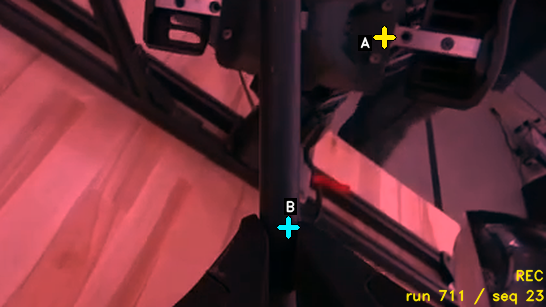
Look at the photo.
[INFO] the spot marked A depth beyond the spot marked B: 0.107 m
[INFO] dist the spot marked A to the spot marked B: 0.138 m
